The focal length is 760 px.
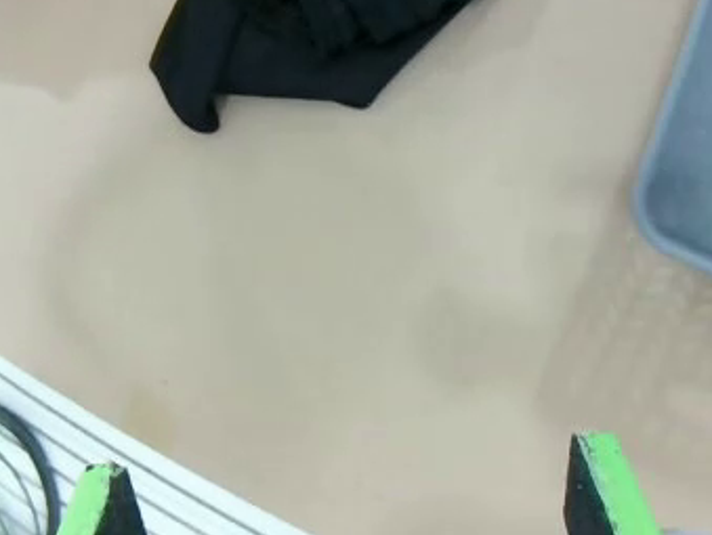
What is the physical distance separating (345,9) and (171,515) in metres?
0.494

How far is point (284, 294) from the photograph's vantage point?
0.490 metres

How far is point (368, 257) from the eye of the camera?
0.472 metres

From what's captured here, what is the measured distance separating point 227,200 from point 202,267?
4.8cm

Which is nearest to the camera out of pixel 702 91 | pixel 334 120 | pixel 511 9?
pixel 702 91

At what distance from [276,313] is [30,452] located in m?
0.401

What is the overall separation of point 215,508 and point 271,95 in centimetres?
39.4

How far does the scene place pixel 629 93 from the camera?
1.384 ft

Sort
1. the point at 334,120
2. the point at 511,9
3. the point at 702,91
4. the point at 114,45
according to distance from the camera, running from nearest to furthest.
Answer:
1. the point at 702,91
2. the point at 511,9
3. the point at 334,120
4. the point at 114,45

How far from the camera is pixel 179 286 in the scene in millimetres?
513

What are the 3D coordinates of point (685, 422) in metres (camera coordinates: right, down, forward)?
(0.193, 0.092, 0.418)

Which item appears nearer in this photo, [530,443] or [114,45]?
[530,443]

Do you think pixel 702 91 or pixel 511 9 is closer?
pixel 702 91

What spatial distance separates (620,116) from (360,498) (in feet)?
0.940

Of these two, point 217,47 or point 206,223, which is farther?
point 206,223

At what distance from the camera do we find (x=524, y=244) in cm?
44.4

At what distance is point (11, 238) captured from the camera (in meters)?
0.558

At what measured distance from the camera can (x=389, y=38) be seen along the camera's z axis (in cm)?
43.3

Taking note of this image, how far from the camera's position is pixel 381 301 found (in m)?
0.471

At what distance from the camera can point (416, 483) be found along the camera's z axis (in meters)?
0.468

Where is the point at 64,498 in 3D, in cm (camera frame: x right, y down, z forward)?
(-30.0, 23.5, 72.5)

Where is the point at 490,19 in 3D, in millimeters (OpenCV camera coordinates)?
(80, -150, 445)

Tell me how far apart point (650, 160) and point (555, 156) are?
0.446 feet
